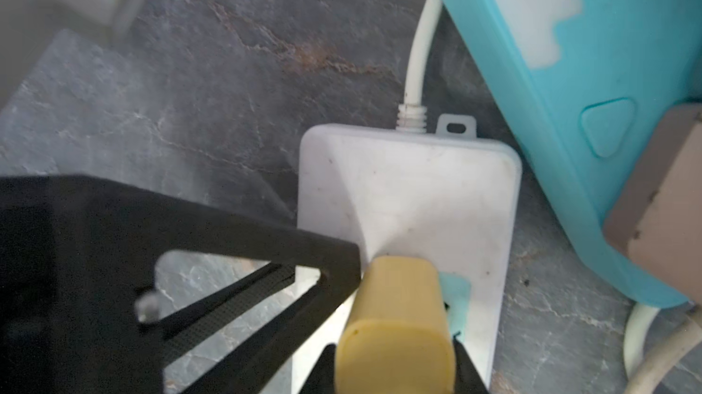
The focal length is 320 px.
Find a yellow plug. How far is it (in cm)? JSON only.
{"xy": [393, 353], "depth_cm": 7.3}
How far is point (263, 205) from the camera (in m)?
0.153
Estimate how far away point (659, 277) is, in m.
0.080
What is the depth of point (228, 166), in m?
0.153
